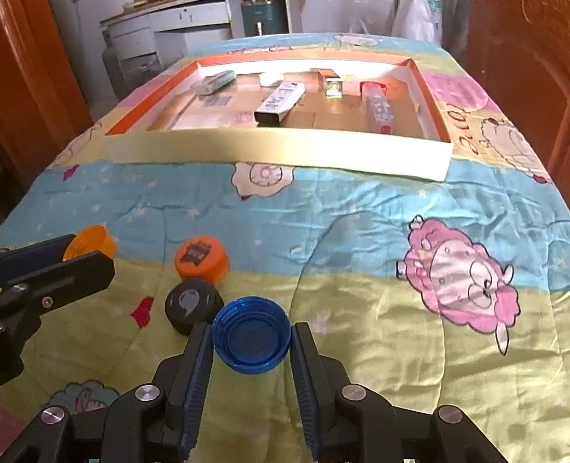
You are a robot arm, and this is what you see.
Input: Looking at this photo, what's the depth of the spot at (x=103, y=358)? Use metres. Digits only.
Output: 0.144
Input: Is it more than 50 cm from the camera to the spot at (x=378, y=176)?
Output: no
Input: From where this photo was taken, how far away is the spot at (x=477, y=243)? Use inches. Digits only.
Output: 7.0
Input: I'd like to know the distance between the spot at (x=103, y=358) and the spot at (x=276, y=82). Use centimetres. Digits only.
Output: 34.2
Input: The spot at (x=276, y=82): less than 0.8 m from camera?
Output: yes
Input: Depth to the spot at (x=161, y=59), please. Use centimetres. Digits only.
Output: 171.3
